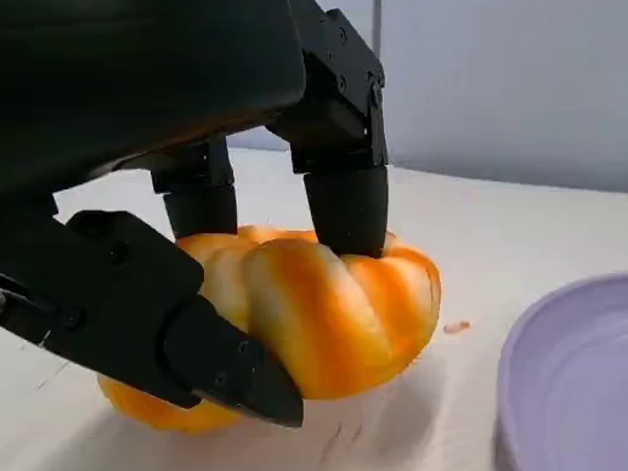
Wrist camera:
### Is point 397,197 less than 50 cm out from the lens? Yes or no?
Yes.

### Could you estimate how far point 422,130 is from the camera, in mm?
434

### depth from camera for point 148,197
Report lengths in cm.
43.4

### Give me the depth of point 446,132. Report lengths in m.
0.427

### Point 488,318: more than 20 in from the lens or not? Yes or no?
No.

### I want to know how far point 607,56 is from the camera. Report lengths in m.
0.355

